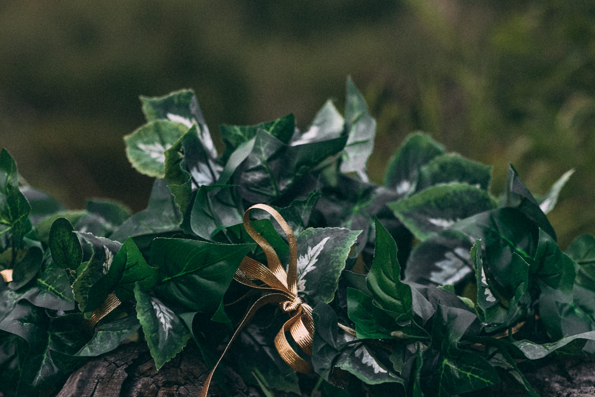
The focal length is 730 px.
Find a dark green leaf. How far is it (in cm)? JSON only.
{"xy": [5, 208], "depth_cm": 28.7}
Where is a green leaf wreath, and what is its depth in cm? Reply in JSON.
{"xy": [357, 264], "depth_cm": 29.2}
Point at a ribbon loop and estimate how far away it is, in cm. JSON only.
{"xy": [304, 342], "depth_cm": 25.2}
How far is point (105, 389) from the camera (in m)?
0.262
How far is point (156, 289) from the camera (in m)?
0.259
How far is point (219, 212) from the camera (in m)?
0.272
